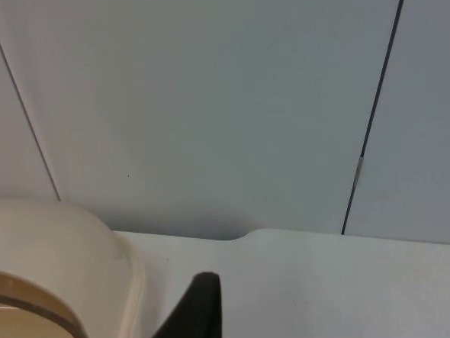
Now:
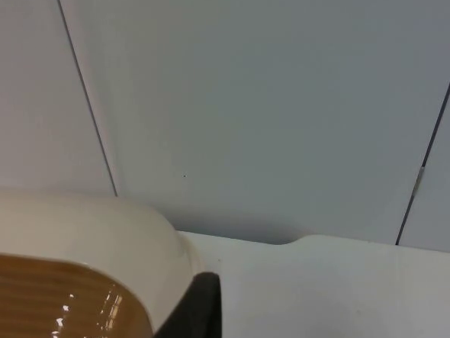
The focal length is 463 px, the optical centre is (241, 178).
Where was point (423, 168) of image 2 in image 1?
[362, 158]
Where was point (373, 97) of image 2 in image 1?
[308, 91]
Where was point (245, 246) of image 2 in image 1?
[195, 243]
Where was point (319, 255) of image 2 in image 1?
[268, 248]
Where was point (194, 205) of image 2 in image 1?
[140, 205]
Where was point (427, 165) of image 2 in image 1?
[365, 155]
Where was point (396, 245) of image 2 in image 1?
[342, 234]
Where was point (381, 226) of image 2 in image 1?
[326, 217]
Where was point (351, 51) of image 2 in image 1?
[284, 46]
